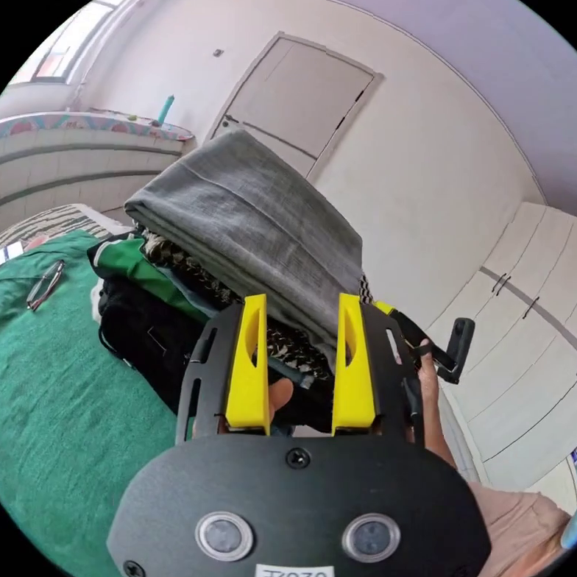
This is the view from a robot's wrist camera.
Prompt: Quick one: depth of pixel [375, 413], in centimetres?
Response: It's about 5.9 centimetres away.

Prompt: Need depth of pixel [444, 217] from the camera. Give it in centimetres.
Response: Close to 172.9 centimetres.

Prompt: Tell me the distance between the camera and pixel [363, 425]. Give it in centimetres.
Response: Close to 5.7 centimetres.

Prompt: Can you tell how far pixel [379, 398] is from the camera, in centimetres?
Response: About 6.4 centimetres from the camera.

Prompt: which is deeper pixel [335, 120] or pixel [237, 397]
Response: Pixel [335, 120] is farther.

Prompt: Estimate the distance that separates pixel [344, 410] and pixel [335, 120]. Give it in centimetres.
Response: I get 219.5 centimetres.

